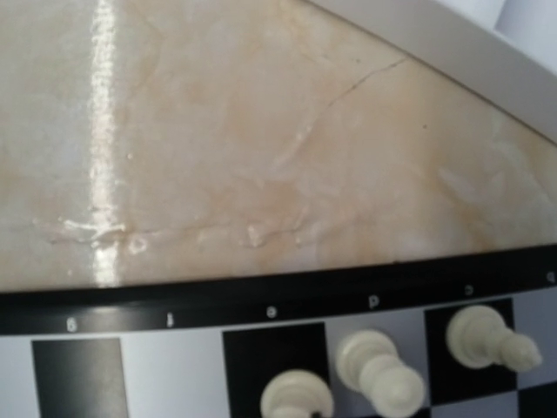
[request] Is the point at (283, 163) out past 10 inches from the camera? (yes/no)
[reply] no
[request] is the camera less than 9 inches away from the point at (382, 229)
(yes/no)
[reply] yes
[request] So is the point at (64, 101) further from the camera than 10 inches, would you say? (yes/no)
[reply] no
[request] need distance the point at (64, 101) to the point at (424, 200)
(in inches) Just the number.
[reply] 5.4
